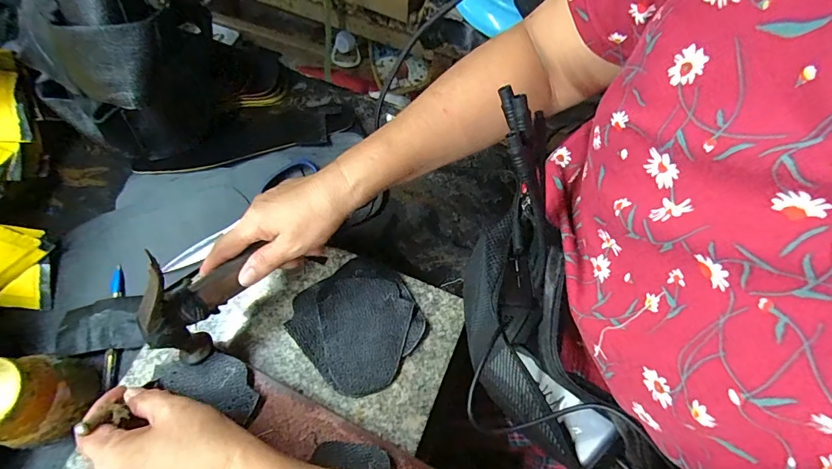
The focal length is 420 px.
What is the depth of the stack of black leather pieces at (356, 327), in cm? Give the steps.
Endpoints: (315, 283), (392, 383)
Actual size: about 12.3 cm
Apparent size = sqrt((392 - 315)^2 + (383 - 283)^2) = 126 px
Distance = focal length * actual size / apparent size = 420 * 12.3 / 126 = 41.0 cm
